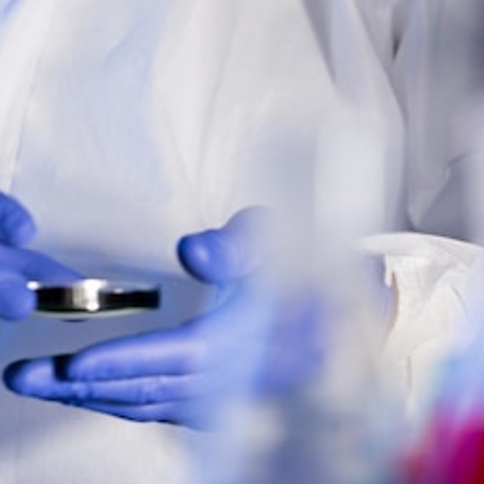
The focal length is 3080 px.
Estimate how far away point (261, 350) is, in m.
1.234
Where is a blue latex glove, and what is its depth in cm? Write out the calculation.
Location: (188, 346)
Opposite edges: (24, 395), (312, 305)
Size in the image = sqrt((312 - 24)**2 + (395 - 305)**2) = 302 px
Physical size ~ 15.5 cm
Distance = focal length * physical size / size in the image = 3080 * 15.5 / 302 = 158.1 cm
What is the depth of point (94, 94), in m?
1.858
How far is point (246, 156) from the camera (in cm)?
184.9
